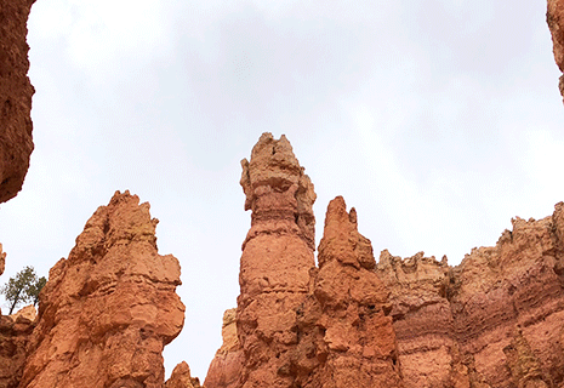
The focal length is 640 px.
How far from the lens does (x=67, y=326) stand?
19.2 meters

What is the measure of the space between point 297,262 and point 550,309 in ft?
46.4

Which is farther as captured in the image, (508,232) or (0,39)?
(508,232)

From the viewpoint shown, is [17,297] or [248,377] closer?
[248,377]

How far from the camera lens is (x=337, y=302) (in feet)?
67.9

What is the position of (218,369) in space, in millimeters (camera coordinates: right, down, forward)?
(-3934, 10962, 39475)

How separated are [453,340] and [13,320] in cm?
2424

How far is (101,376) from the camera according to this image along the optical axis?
56.5ft

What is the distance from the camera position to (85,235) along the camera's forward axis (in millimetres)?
21576

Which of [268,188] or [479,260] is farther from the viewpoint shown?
[479,260]

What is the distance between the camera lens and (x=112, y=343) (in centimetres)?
1764

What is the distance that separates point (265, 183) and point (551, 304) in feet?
54.3

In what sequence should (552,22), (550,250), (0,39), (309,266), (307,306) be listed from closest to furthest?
(0,39), (552,22), (307,306), (309,266), (550,250)

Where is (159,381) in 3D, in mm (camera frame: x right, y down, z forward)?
(-3354, 5142, 17330)

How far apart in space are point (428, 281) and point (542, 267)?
7.48 m

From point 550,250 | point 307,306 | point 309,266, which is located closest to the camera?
point 307,306

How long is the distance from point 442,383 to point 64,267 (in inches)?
801

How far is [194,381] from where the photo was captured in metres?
17.5

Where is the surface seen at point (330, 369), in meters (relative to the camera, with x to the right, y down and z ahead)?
(1.47, 5.30, 19.05)

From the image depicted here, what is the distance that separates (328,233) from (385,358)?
526 centimetres

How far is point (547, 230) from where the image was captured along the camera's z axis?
36.9m

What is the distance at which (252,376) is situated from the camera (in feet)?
75.3

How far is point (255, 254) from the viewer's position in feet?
101
